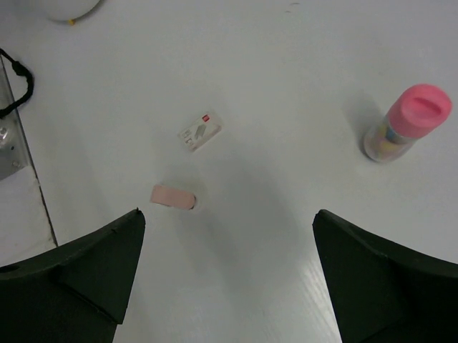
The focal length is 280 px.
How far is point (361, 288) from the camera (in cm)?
9.5
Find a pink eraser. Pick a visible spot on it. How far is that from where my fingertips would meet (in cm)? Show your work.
Where the fingertips would meet: pixel (228, 215), depth ≈ 14.9 cm
Pink eraser: pixel (166, 196), depth ≈ 36.1 cm
Forward = object depth - fingertip depth = 36.1 - 14.9 = 21.2 cm
Right of the fingertips ≈ -8.4 cm
Down from the fingertips ≈ 0.6 cm
Distance = sqrt(forward^2 + right^2 + down^2) = sqrt(21.2^2 + (-8.4)^2 + 0.6^2) = 22.8 cm
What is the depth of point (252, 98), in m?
0.404
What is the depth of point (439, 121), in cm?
24.4
